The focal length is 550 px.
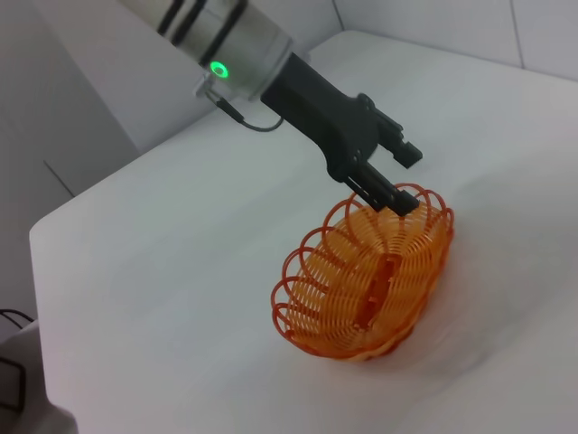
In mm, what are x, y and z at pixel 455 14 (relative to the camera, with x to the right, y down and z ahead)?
(190, -242, 655)

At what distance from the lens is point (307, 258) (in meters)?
0.498

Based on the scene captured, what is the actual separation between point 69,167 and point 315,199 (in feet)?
2.621

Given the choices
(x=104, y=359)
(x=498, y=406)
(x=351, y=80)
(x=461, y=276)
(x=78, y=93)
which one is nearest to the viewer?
(x=498, y=406)

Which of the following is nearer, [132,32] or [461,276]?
[461,276]

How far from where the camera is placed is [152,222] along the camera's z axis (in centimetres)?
69.4

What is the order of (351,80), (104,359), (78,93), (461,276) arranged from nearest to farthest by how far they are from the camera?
(461,276), (104,359), (351,80), (78,93)

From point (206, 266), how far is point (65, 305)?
0.184 meters

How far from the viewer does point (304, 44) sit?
0.916m

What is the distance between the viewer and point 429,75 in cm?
68.6

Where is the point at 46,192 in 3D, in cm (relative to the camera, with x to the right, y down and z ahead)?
(-54.0, -5.7, 120.0)

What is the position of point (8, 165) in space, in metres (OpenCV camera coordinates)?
(-0.593, -0.109, 1.144)

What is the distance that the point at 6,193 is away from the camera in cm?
116.9

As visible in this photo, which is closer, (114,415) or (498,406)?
(498,406)

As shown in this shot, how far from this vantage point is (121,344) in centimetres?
53.6

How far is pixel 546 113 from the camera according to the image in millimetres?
532

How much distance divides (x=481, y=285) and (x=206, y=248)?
0.305m

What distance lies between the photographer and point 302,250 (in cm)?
50.6

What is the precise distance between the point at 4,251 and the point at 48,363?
0.759 m

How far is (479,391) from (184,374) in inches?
9.57

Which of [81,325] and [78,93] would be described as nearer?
[81,325]

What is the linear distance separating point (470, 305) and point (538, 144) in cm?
19.2

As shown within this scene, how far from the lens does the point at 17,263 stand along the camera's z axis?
1238 millimetres
